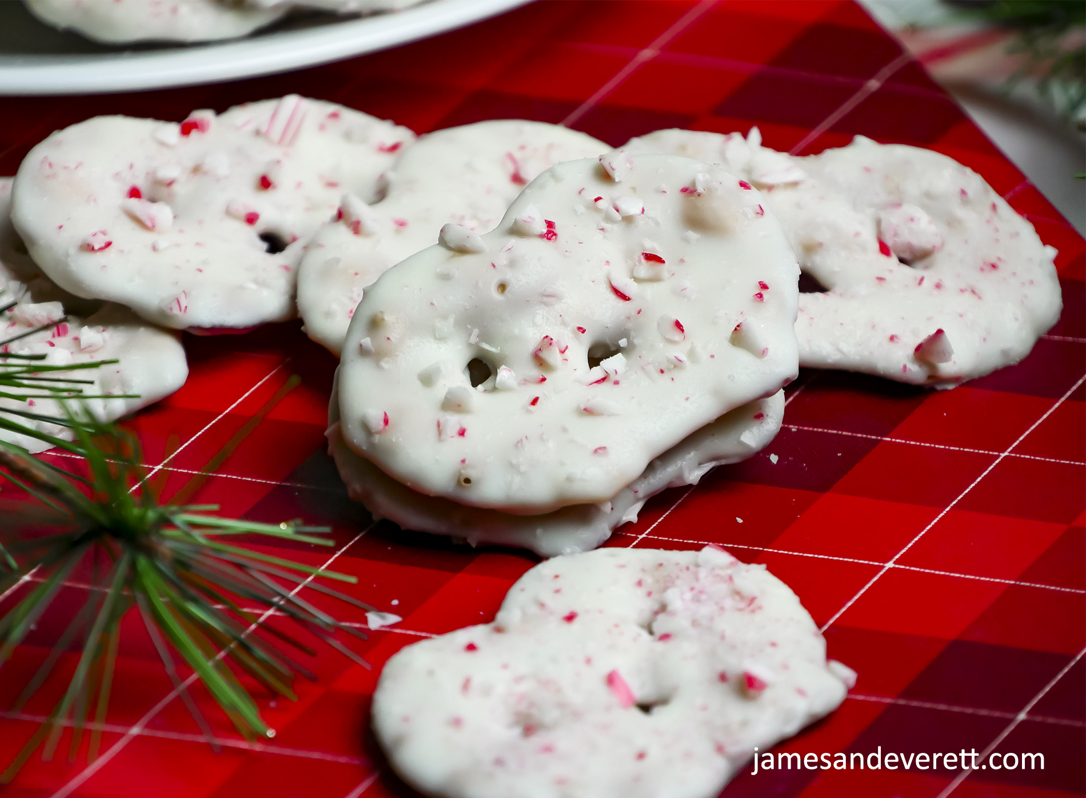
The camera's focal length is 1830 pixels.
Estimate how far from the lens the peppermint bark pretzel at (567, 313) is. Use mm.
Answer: 210 mm
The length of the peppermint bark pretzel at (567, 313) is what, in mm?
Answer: 55 mm
